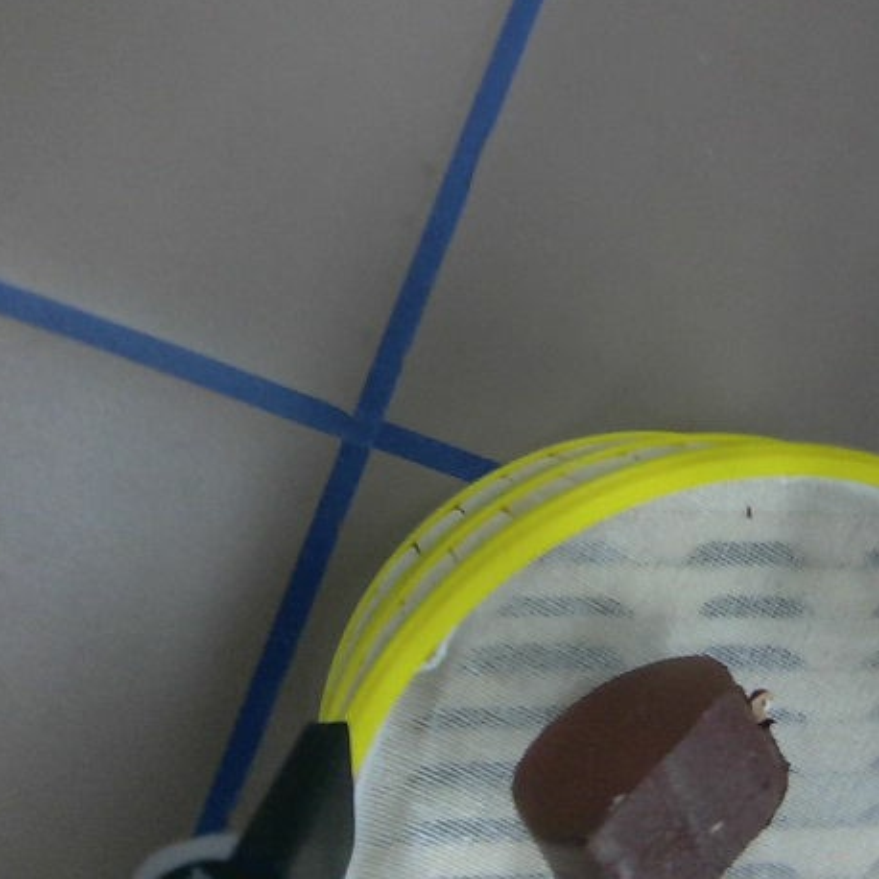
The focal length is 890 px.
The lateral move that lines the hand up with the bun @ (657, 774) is 1.2 centimeters right.
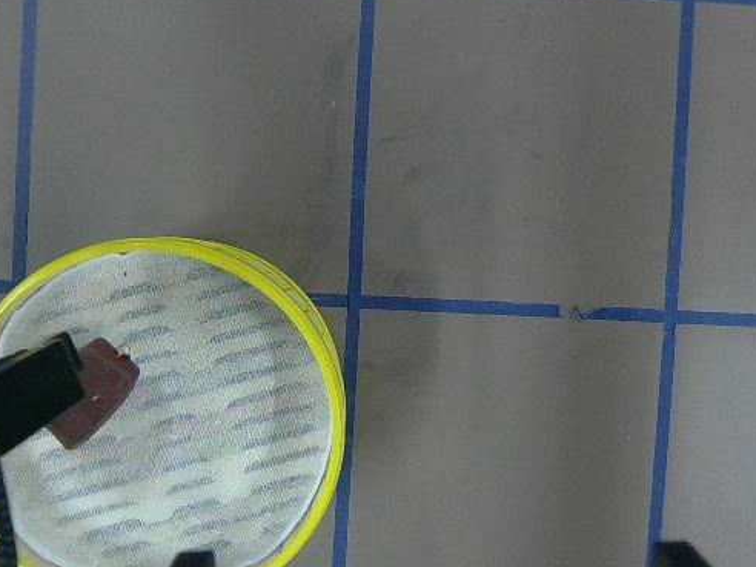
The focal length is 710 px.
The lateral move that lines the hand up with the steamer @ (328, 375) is 4.0 centimeters left.
